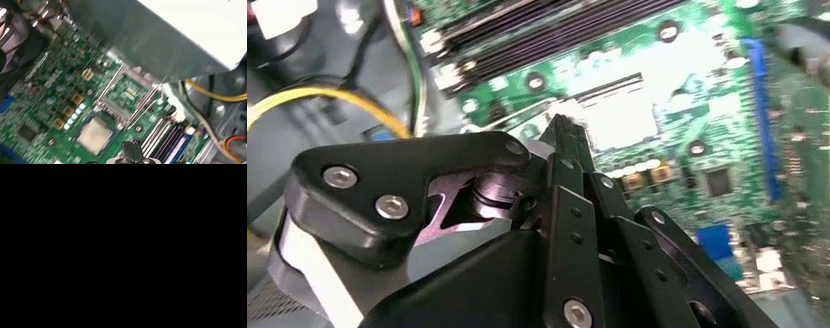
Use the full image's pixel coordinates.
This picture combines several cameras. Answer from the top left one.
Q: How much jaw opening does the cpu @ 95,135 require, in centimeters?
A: Around 3.2 cm across.
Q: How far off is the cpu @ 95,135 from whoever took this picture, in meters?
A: Roughly 0.214 m.
